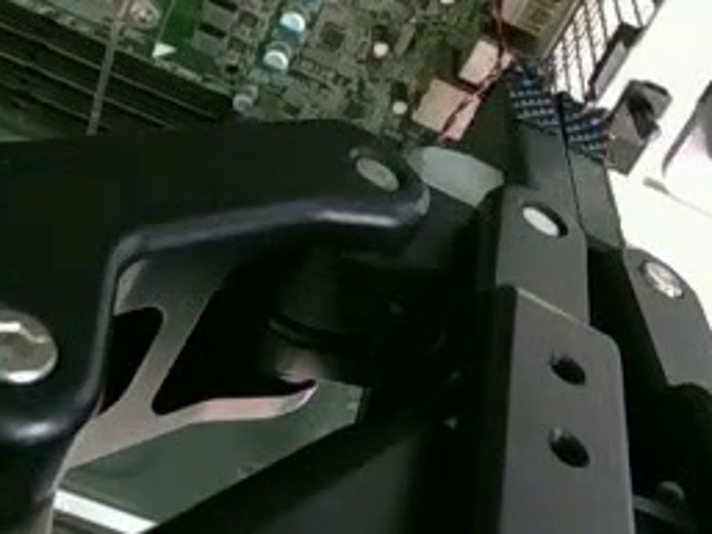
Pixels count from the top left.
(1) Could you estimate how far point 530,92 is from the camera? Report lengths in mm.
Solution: 161 millimetres
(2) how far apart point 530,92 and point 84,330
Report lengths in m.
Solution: 0.098 metres
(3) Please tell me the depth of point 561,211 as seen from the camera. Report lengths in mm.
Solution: 124 millimetres
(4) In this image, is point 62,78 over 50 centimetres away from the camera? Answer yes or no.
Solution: no
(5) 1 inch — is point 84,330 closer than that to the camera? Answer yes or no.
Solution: no
